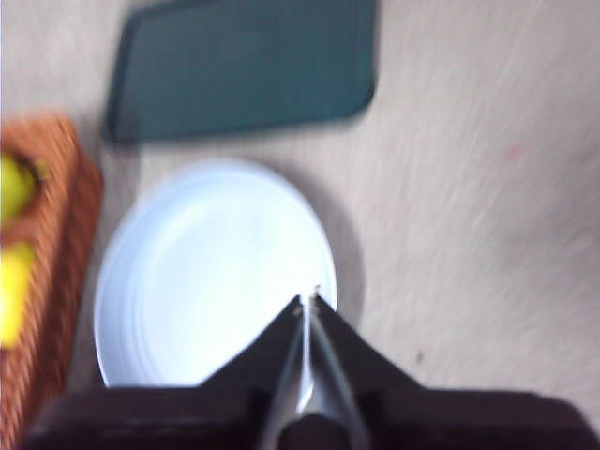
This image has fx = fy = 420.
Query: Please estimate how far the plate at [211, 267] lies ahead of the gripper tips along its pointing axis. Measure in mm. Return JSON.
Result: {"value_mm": 184}
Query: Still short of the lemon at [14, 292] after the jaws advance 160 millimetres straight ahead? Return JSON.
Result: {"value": true}
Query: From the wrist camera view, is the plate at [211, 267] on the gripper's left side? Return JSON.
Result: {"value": true}
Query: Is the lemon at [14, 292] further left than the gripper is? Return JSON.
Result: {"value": true}
